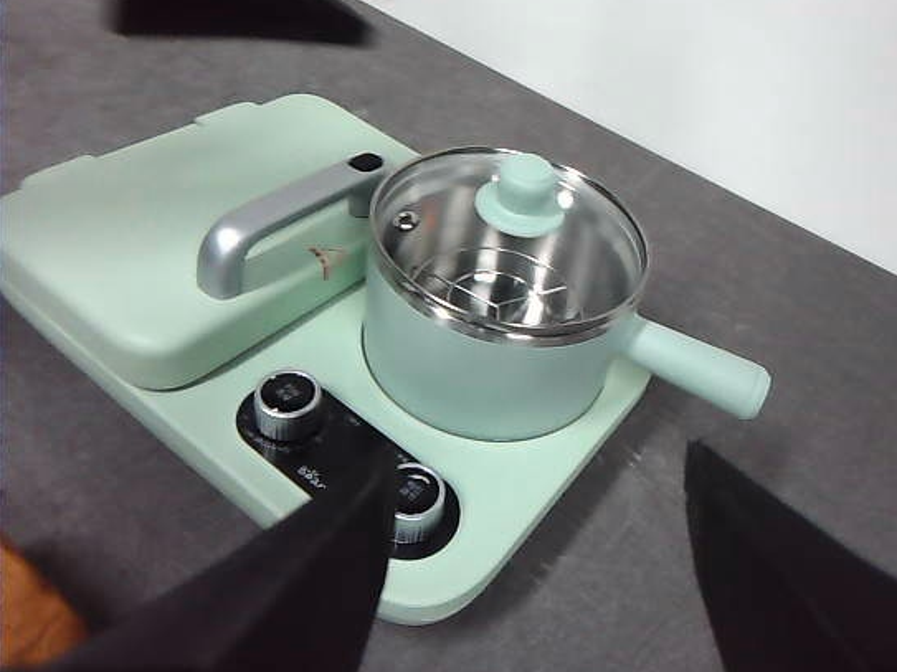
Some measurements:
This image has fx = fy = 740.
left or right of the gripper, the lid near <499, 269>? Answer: left
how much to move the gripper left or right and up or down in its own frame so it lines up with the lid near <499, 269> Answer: Left by 1.0 inches, down by 3.3 inches.
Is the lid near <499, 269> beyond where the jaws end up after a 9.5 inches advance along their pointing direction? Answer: Yes.
